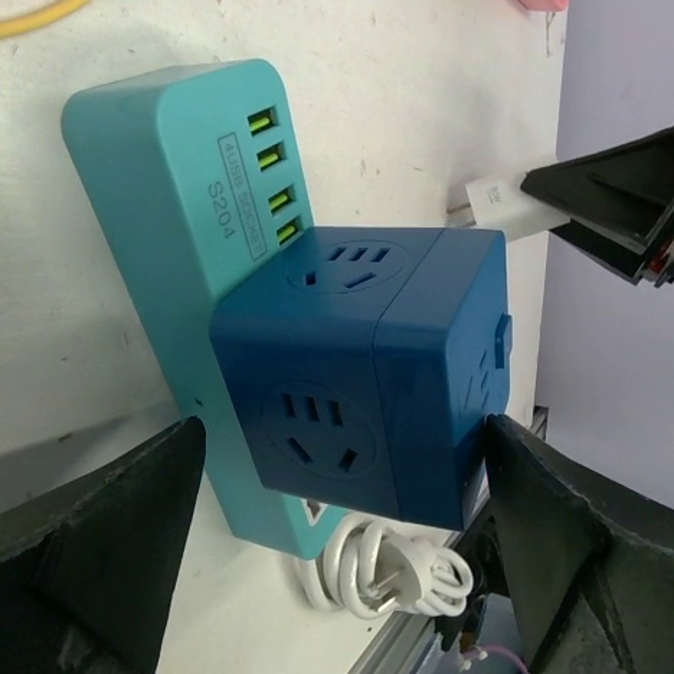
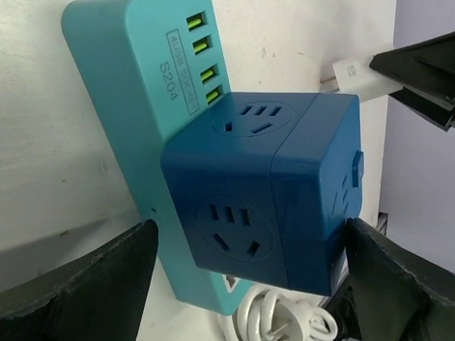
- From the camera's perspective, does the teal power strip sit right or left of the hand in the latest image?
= left
